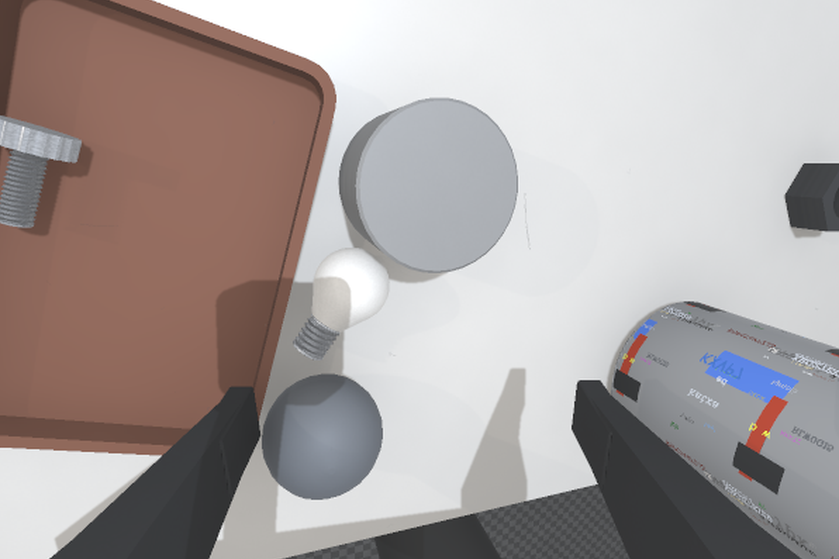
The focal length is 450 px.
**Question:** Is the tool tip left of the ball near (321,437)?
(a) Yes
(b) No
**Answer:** b

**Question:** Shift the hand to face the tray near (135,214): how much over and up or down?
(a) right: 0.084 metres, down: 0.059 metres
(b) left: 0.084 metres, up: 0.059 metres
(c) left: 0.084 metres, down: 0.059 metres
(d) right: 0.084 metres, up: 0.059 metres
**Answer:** b

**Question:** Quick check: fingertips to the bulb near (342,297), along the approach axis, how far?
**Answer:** 0.010 metres

